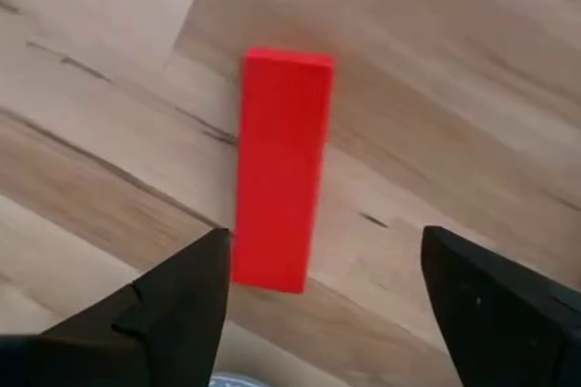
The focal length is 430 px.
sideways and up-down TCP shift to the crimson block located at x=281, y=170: Left by 1.3 cm, then up by 0.3 cm.
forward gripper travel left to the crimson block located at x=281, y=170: 4.5 cm.
